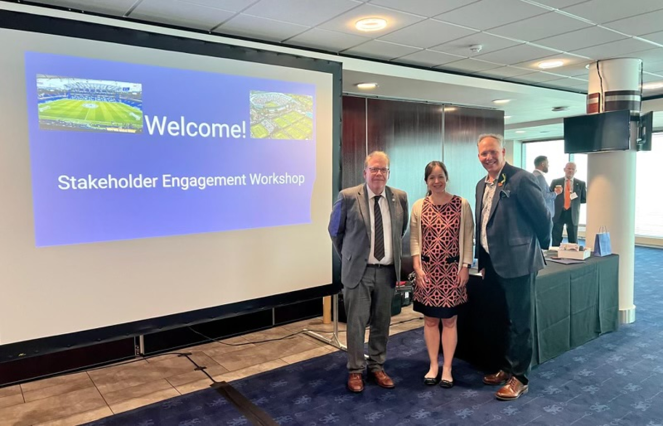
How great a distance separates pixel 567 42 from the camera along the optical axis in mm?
4078

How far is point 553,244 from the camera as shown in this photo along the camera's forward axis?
7.08 m

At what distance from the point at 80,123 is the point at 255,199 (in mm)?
1299

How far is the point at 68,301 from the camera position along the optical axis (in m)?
2.94

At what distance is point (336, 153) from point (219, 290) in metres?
1.54

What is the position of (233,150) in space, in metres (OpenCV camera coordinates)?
(-0.74, -0.47, 3.52)

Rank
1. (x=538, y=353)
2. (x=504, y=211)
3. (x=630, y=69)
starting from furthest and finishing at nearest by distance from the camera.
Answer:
(x=630, y=69) → (x=538, y=353) → (x=504, y=211)

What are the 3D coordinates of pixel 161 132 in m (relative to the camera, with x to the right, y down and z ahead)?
(-1.17, -0.55, 3.22)

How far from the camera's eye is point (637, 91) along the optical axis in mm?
4707

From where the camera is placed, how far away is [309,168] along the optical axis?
393 centimetres

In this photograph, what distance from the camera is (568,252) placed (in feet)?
13.8

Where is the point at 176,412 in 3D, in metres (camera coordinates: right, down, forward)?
(-1.00, 1.29, 3.00)

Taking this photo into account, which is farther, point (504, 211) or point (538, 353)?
point (538, 353)

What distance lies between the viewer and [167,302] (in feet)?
10.9

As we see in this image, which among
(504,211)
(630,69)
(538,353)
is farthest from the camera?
(630,69)

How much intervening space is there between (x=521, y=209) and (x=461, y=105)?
4.10 metres

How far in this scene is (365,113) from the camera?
5.66 metres

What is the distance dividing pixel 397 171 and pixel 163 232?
3513 millimetres

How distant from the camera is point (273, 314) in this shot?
189 inches

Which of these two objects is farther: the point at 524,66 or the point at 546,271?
the point at 524,66

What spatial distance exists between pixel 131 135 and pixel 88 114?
28 centimetres

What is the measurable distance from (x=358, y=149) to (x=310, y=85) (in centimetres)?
176

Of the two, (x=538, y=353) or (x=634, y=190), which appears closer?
(x=538, y=353)
